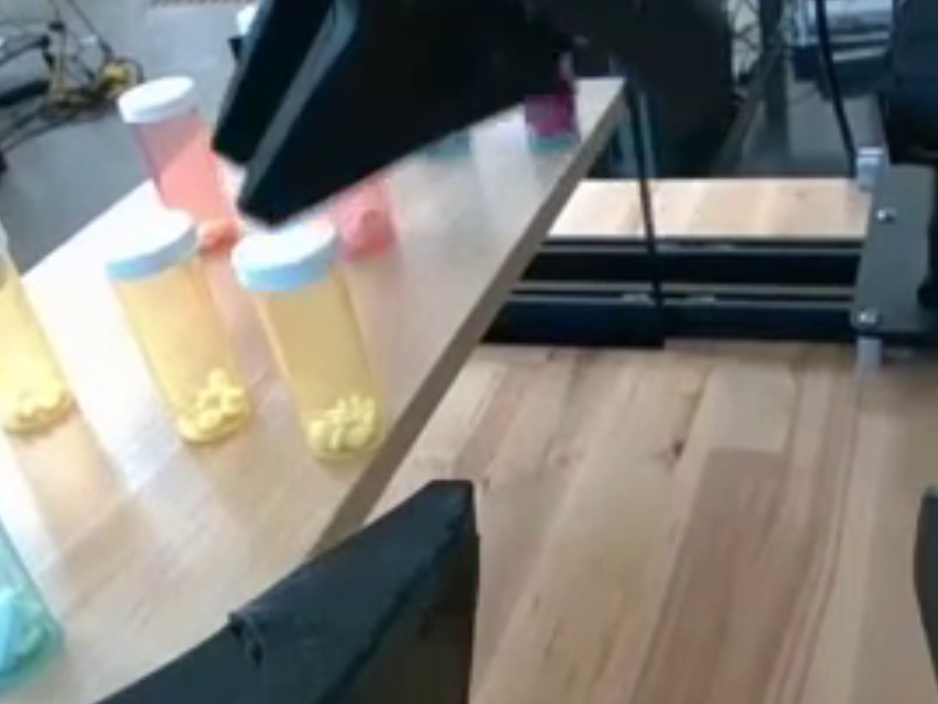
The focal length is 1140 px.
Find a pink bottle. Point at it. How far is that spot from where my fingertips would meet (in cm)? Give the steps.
Where the fingertips would meet: at (721, 540), depth ≈ 11.0 cm
Pink bottle: at (162, 117), depth ≈ 39.1 cm
Ahead = object depth - fingertip depth = 39.1 - 11.0 = 28.1 cm
Right of the fingertips ≈ -16.7 cm
Down from the fingertips ≈ -9.7 cm
Straight-line distance = √(ahead² + right² + down²) = √(28.1² + (-16.7)² + (-9.7)²) = 34.1 cm
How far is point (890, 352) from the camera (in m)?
0.55
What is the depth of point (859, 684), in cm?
38.8
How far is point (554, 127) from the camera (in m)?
0.45
